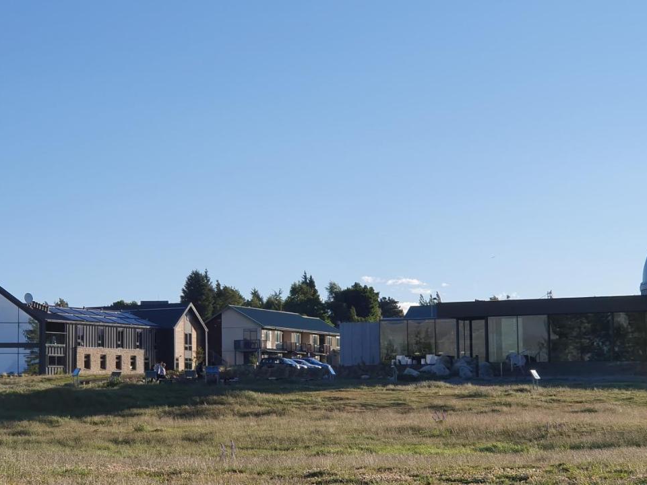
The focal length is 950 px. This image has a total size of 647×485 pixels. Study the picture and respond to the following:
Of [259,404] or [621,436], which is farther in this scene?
[259,404]

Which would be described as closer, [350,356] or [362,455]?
[362,455]

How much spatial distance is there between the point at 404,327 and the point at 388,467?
4477cm

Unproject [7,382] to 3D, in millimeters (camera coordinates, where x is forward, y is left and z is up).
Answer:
(61418, 20284, -8973)

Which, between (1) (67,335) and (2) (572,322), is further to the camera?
(1) (67,335)

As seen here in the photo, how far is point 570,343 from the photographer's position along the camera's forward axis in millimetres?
53287

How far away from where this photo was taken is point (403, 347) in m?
63.3

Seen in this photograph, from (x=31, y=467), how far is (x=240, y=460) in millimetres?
5003

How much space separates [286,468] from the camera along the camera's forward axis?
1949cm

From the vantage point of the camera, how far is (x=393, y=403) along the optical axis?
3961cm

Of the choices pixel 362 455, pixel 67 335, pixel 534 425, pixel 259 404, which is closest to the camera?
pixel 362 455

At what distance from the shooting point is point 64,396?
42.6 meters

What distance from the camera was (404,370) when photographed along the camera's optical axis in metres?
56.6

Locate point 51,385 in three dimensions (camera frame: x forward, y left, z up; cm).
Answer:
(5167, 1469, -774)

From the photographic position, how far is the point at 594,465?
17.7 m

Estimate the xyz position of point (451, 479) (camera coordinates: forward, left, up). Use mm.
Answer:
(16778, -2273, -4216)

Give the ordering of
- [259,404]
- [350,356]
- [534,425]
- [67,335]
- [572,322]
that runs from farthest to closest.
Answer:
[67,335], [350,356], [572,322], [259,404], [534,425]

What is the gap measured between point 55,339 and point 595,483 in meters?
68.8

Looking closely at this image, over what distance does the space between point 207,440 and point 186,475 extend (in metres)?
11.8

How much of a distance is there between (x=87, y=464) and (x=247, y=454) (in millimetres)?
5692

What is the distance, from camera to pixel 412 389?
4529cm

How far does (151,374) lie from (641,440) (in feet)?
109

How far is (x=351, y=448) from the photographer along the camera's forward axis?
25.9m
